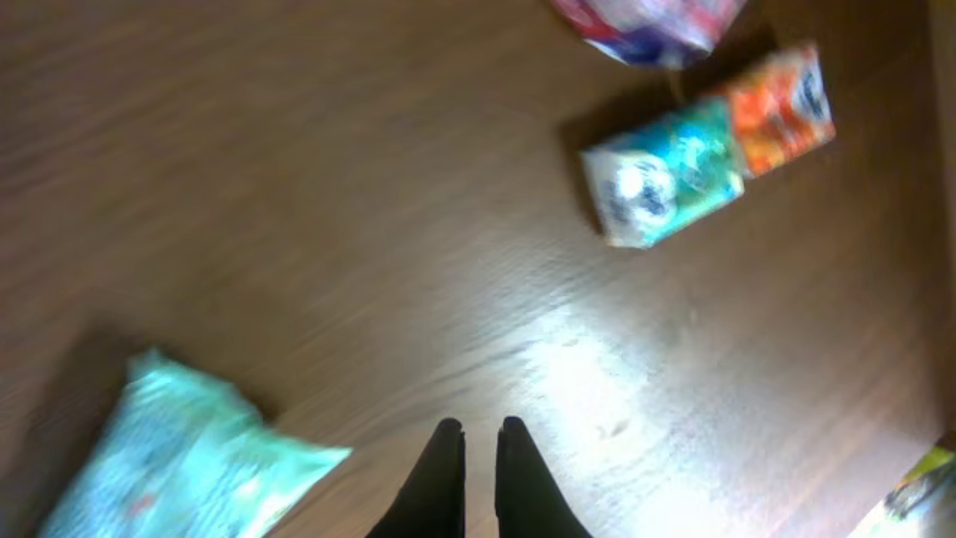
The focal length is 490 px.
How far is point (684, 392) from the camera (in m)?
0.324
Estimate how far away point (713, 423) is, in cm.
34.2
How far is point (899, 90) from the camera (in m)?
0.371
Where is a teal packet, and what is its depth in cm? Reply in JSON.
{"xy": [665, 177], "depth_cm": 24.5}
